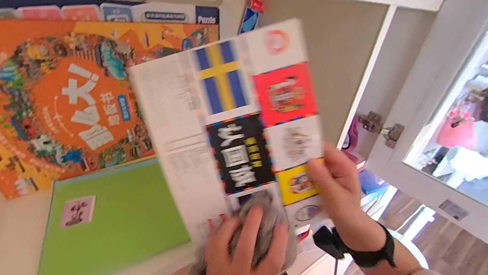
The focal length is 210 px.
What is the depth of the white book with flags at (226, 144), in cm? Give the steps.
Endpoints: (240, 34), (299, 229)
Actual span ≈ 23.8 cm
Span in pixels = √((299 − 240)² + (229 − 34)²) = 204 px
Distance from the camera = focal length × actual span ÷ span in pixels = 210 × 23.8 ÷ 204 = 24.5 cm
